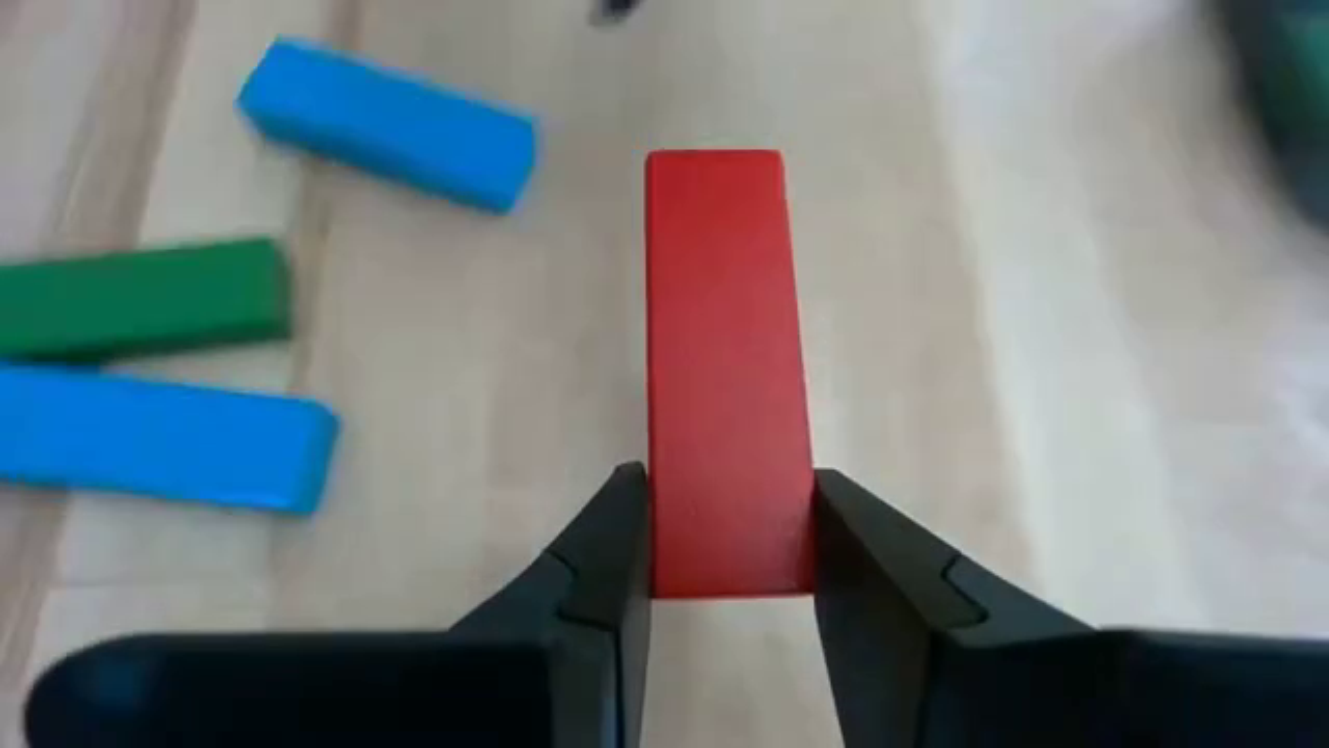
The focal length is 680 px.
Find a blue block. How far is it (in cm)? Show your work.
Pixel: (335, 104)
Opposite edges: (253, 76), (530, 171)
Span in the image = √((530 − 253)² + (171 − 76)²) = 293 px
Actual span ≈ 7.7 cm
Depth = focal length × actual span ÷ span in the image = 680 × 7.7 ÷ 293 = 17.9 cm
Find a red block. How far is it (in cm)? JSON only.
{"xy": [731, 447], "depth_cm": 9.9}
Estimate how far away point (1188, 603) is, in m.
0.176
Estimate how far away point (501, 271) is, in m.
0.183
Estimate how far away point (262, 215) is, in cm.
18.0
